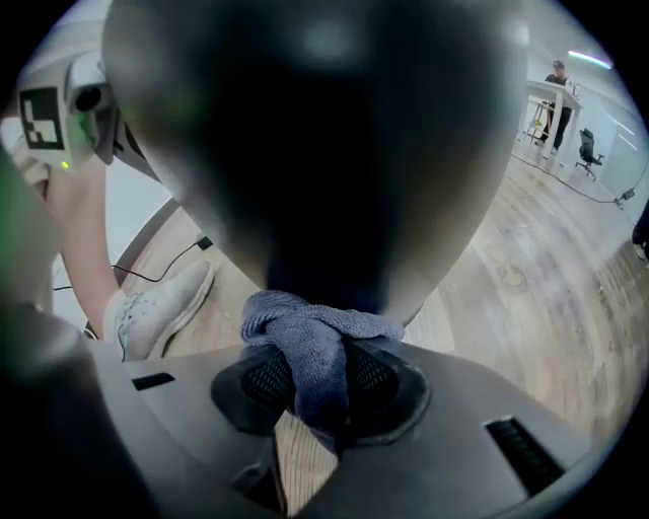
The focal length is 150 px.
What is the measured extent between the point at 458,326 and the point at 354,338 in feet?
0.52

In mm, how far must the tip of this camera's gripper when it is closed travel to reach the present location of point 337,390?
44

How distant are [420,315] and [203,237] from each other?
49.0cm

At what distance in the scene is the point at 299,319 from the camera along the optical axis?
0.08 m

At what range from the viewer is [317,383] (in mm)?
71

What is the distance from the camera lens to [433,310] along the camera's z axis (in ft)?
0.53

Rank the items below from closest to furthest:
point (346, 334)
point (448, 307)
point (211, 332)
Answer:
point (346, 334) → point (448, 307) → point (211, 332)

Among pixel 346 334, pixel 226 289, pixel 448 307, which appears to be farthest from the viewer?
pixel 226 289

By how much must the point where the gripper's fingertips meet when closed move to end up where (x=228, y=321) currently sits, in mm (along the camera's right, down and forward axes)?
(-146, 51, 110)

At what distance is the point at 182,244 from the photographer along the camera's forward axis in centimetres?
43.3

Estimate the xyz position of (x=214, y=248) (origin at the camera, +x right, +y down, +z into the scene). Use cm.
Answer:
(-28.7, -2.4, 35.7)

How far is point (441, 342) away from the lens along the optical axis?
0.14 m

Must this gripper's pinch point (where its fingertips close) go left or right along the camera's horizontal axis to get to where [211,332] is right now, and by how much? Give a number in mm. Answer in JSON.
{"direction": "left", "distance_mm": 179}

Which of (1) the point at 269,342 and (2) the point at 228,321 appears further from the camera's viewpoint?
(2) the point at 228,321

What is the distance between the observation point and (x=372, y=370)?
66 millimetres

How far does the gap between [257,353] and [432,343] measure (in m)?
0.18

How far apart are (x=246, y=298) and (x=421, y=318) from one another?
0.852 ft

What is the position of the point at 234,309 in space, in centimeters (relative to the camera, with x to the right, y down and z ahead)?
(-14.8, 8.7, 23.0)

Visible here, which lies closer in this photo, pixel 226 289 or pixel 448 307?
pixel 448 307

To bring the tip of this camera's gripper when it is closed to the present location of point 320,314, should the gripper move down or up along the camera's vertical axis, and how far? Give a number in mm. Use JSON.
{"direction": "up", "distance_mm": 22}

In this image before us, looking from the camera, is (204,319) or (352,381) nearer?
(352,381)

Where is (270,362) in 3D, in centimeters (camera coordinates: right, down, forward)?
(-2.7, 5.3, 6.7)

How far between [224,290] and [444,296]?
1.183 ft

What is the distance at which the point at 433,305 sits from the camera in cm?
16.5

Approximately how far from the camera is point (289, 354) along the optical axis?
0.239ft

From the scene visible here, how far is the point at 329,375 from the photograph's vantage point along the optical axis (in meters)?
0.07

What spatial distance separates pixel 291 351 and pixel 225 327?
207mm
